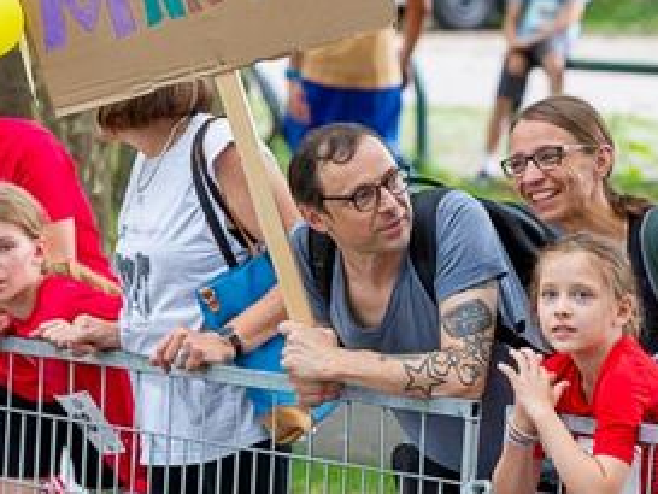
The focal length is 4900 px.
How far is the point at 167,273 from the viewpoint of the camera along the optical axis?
10.5 meters

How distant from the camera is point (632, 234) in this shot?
9477 mm

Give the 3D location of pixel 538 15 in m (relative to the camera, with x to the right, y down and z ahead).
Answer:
(1.39, -1.53, 32.43)

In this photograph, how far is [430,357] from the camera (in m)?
9.24

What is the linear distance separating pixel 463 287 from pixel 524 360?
0.55 metres

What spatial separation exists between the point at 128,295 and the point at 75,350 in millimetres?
415

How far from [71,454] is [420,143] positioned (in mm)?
20164

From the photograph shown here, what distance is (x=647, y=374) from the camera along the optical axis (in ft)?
29.0

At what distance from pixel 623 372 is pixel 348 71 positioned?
42.5 ft

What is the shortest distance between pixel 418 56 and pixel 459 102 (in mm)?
10231

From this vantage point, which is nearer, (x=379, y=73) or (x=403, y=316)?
(x=403, y=316)

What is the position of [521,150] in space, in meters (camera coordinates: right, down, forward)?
(0.38, -0.19, 9.56)

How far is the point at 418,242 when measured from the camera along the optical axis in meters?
9.60

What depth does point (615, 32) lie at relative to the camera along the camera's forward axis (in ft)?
204

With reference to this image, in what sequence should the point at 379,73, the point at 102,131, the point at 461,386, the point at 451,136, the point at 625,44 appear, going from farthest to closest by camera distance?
the point at 625,44, the point at 451,136, the point at 379,73, the point at 102,131, the point at 461,386

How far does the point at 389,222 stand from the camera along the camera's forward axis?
942cm

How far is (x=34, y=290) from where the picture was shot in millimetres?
10801

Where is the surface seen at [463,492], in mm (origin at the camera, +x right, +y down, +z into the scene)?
(253, 461, 9184)

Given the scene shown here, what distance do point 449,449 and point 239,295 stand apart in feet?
3.18

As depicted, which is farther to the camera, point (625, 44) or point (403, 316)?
point (625, 44)

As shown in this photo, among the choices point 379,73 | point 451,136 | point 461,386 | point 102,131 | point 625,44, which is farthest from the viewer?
point 625,44

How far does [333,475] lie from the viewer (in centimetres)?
1050

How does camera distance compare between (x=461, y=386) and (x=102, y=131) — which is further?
(x=102, y=131)
